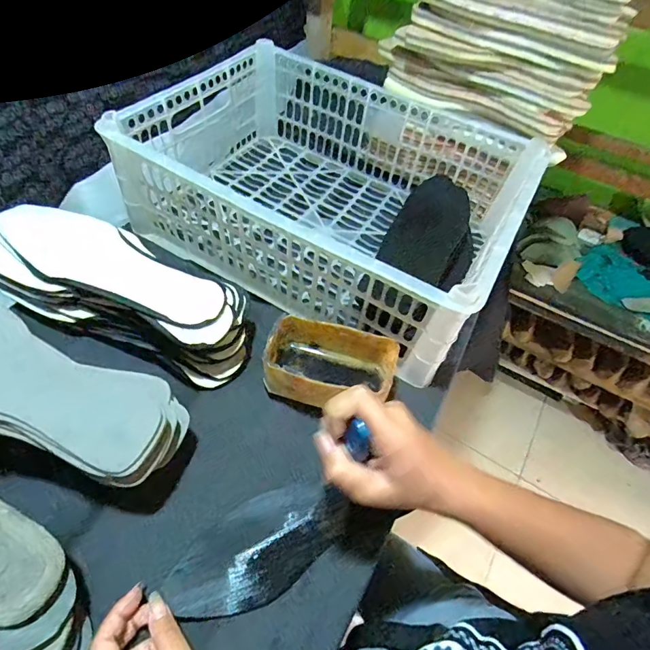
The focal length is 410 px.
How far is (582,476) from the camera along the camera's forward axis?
130.7 cm

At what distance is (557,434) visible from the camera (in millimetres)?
1370

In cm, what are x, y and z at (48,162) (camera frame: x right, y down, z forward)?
(-38.6, -22.8, 57.1)

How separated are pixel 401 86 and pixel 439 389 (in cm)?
41.5

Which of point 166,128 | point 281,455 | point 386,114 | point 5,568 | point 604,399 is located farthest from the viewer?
point 604,399

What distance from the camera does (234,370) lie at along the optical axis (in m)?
0.43

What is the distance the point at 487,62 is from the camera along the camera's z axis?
0.50 metres

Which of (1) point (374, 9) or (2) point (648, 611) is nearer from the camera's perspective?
(2) point (648, 611)

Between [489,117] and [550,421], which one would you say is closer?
[489,117]

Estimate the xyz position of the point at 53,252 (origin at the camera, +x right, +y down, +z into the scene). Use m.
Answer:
(-0.273, -0.073, 0.411)

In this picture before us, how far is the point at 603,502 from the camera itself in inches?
50.04

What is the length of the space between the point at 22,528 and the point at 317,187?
0.53m

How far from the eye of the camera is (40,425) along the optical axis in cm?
30.0

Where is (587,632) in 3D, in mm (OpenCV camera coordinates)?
(165, 193, 256)

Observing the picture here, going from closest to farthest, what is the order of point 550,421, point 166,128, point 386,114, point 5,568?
point 5,568 → point 166,128 → point 386,114 → point 550,421

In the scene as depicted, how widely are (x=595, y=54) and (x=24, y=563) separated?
0.68m

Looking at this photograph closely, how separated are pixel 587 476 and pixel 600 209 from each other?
0.83 meters

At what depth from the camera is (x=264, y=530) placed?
1.150 feet

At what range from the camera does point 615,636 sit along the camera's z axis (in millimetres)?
246

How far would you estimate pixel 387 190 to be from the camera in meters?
0.63

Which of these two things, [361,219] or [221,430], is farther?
[361,219]

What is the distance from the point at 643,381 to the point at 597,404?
293mm

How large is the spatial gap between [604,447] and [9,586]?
1593 mm
